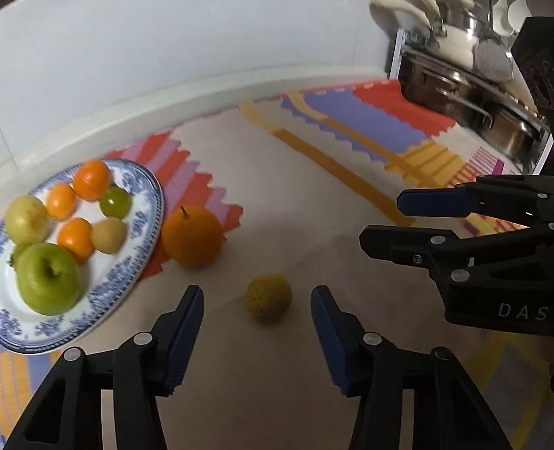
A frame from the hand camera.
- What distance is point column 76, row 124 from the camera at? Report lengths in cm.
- 21.0 centimeters
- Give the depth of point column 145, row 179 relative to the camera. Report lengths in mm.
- 205 millimeters
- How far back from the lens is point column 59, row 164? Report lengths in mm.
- 210 millimeters
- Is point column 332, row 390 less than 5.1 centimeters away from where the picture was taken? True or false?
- False
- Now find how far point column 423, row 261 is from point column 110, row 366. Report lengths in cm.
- 12.7 centimeters
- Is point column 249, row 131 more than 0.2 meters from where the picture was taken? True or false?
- True
